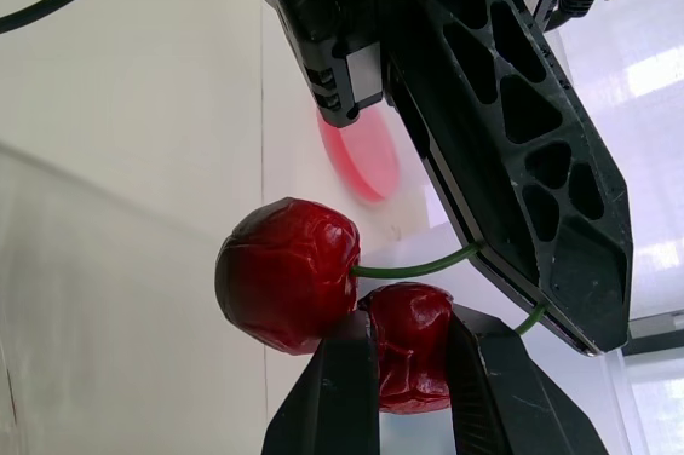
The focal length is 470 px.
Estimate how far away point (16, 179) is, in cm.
23.5
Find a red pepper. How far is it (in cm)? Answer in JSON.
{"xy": [286, 287], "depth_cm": 9.4}
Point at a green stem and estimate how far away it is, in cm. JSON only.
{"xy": [536, 315], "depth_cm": 8.7}
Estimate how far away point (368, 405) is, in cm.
6.5
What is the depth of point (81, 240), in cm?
25.5
